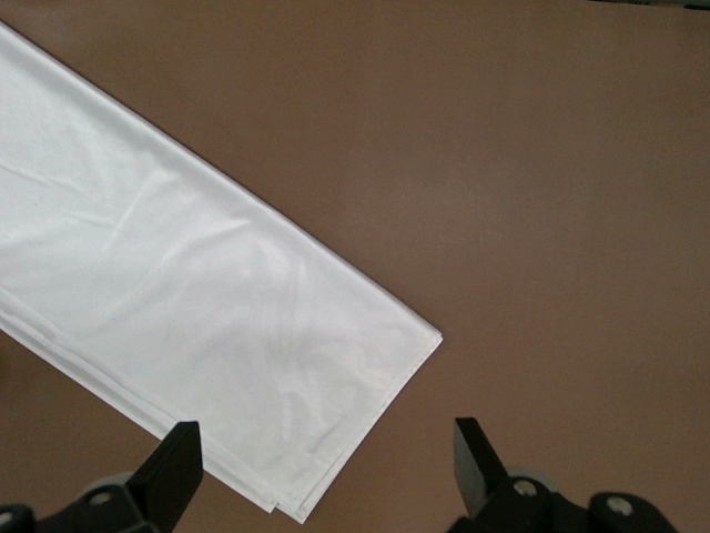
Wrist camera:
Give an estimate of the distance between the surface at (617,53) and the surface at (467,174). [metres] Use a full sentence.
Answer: The vector from the surface at (617,53) to the surface at (467,174) has a length of 0.256m.
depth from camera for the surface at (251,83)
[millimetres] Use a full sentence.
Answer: Seen from the camera, the surface at (251,83) lies at a depth of 580mm.
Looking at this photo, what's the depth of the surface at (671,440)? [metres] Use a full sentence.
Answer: In camera coordinates, the surface at (671,440) has a depth of 0.593m.
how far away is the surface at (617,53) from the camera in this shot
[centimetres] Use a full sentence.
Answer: The camera is separated from the surface at (617,53) by 56.9cm.
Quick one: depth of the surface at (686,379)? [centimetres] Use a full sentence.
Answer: The surface at (686,379) appears at a camera distance of 58.8cm.
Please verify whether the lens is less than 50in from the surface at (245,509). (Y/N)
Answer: Y
